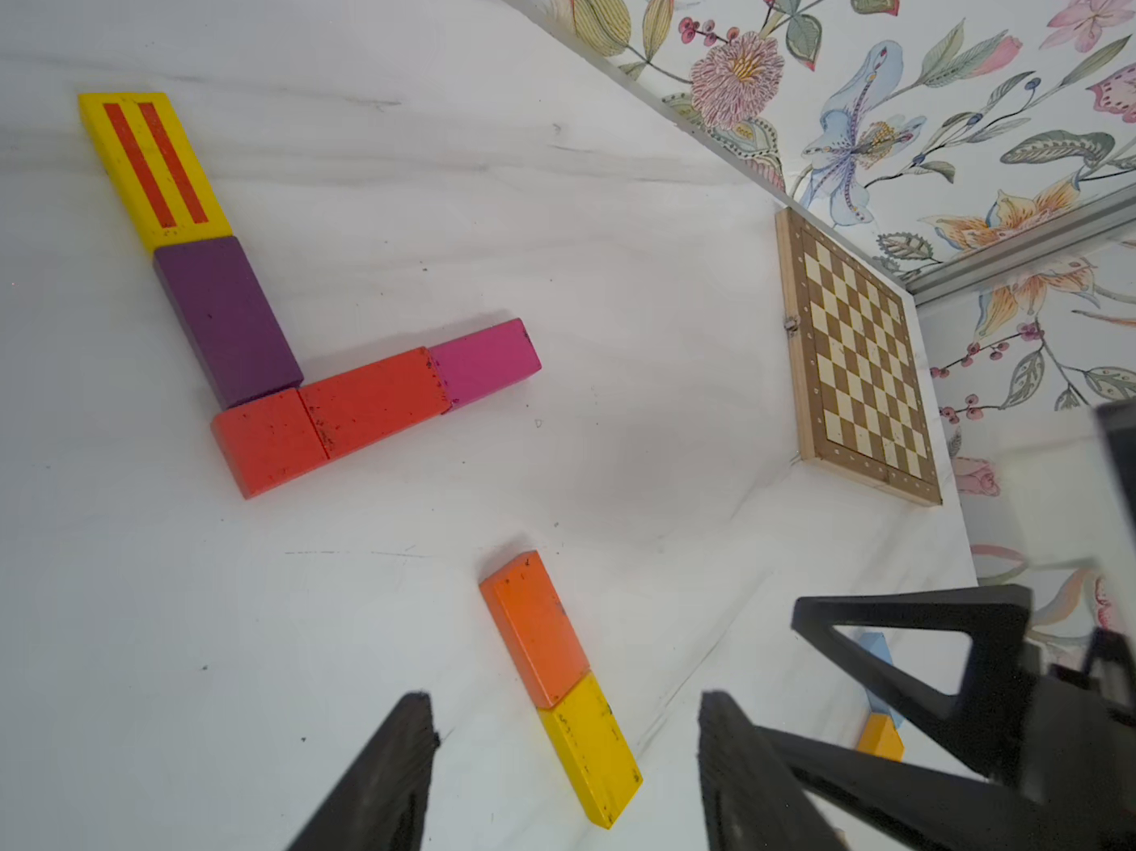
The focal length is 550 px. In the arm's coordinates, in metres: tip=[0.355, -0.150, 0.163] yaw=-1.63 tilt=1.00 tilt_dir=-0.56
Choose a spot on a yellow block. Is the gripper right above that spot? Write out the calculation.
Yellow block: at (135, 129)
Going straight down, the gripper lands at: (331, 680)
Error right in the picture ≈ -0.101 m
Error up in the picture ≈ 0.180 m
Picture right, in the arm's axes = (cos(yaw), sin(yaw)) = (cos(-1.63), sin(-1.63)) = (-0.059, -0.998)
Picture up, in the arm's axes = (-sin(yaw), cos(yaw)) = (0.998, -0.059)
Move = error right * picture right + error up * picture up = -0.101 * (-0.059, -0.998) + 0.180 * (0.998, -0.059) = (0.186, 0.090) m
Target = tip + move = (0.355, -0.150) + (0.186, 0.090) = (0.541, -0.060) m
Length of the move = sqrt(0.186^2 + 0.090^2) = 0.207 m
Lined up (within 0.02 m)? 0.207 >= 0.02, so no
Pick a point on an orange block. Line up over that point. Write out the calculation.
Orange block: at (518, 590)
Going straight down, the gripper lands at: (331, 680)
Error right in the picture ≈ 0.072 m
Error up in the picture ≈ 0.033 m
Picture right, in the arm's axes = (cos(yaw), sin(yaw)) = (cos(-1.63), sin(-1.63)) = (-0.059, -0.998)
Picture up, in the arm's axes = (-sin(yaw), cos(yaw)) = (0.998, -0.059)
Move = error right * picture right + error up * picture up = 0.072 * (-0.059, -0.998) + 0.033 * (0.998, -0.059) = (0.029, -0.074) m
Target = tip + move = (0.355, -0.150) + (0.029, -0.074) = (0.384, -0.224) m
Length of the move = sqrt(0.029^2 + (-0.074)^2) = 0.079 m
Lined up before moving (within 0.02 m)? 0.079 >= 0.02, so no
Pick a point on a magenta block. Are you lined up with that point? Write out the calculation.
Magenta block: at (491, 358)
Going straight down, the gripper lands at: (331, 680)
Error right in the picture ≈ 0.052 m
Error up in the picture ≈ 0.136 m
Picture right, in the arm's axes = (cos(yaw), sin(yaw)) = (cos(-1.63), sin(-1.63)) = (-0.059, -0.998)
Picture up, in the arm's axes = (-sin(yaw), cos(yaw)) = (0.998, -0.059)
Move = error right * picture right + error up * picture up = 0.052 * (-0.059, -0.998) + 0.136 * (0.998, -0.059) = (0.133, -0.060) m
Target = tip + move = (0.355, -0.150) + (0.133, -0.060) = (0.488, -0.210) m
Length of the move = sqrt(0.133^2 + (-0.060)^2) = 0.146 m
Lined up (within 0.02 m)? 0.146 >= 0.02, so no
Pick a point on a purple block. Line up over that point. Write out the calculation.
Purple block: at (227, 318)
Going straight down, the gripper lands at: (331, 680)
Error right in the picture ≈ -0.059 m
Error up in the picture ≈ 0.120 m
Picture right, in the arm's axes = (cos(yaw), sin(yaw)) = (cos(-1.63), sin(-1.63)) = (-0.059, -0.998)
Picture up, in the arm's axes = (-sin(yaw), cos(yaw)) = (0.998, -0.059)
Move = error right * picture right + error up * picture up = -0.059 * (-0.059, -0.998) + 0.120 * (0.998, -0.059) = (0.123, 0.052) m
Target = tip + move = (0.355, -0.150) + (0.123, 0.052) = (0.478, -0.098) m
Length of the move = sqrt(0.123^2 + 0.052^2) = 0.134 m
Lined up before moving (within 0.02 m)? 0.134 >= 0.02, so no
